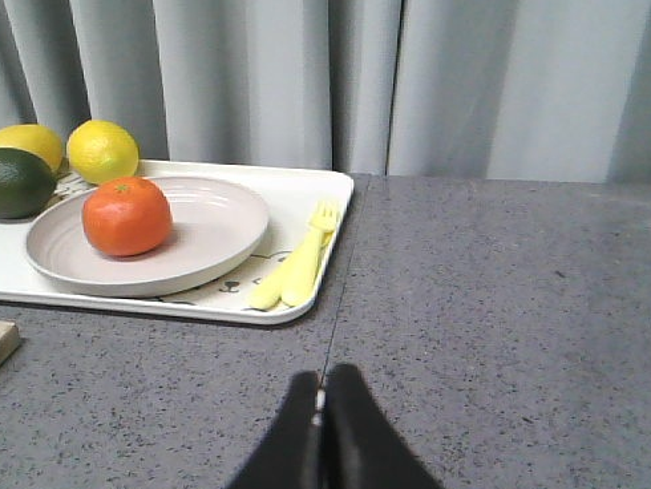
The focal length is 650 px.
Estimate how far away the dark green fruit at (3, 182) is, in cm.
59.4
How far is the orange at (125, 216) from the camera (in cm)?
50.2
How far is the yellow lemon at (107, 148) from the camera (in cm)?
63.1
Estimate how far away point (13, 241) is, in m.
0.586
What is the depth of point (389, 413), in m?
0.384
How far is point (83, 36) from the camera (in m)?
0.702
